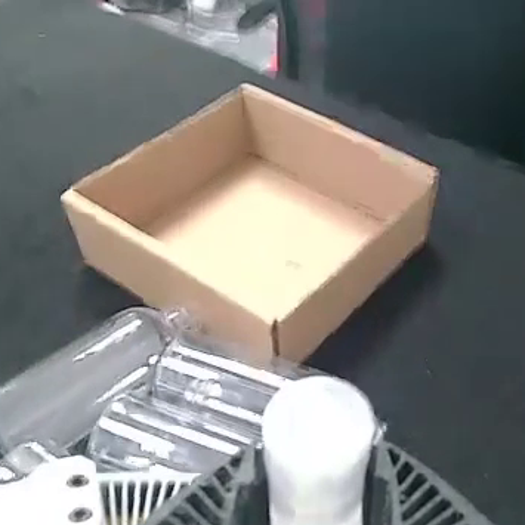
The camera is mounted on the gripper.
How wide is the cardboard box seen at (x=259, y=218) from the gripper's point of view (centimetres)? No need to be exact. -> 17
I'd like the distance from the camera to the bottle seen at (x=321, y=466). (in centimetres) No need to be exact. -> 12
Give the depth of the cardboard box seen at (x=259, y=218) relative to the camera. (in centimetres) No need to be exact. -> 42
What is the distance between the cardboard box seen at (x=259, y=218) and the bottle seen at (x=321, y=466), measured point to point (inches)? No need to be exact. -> 13
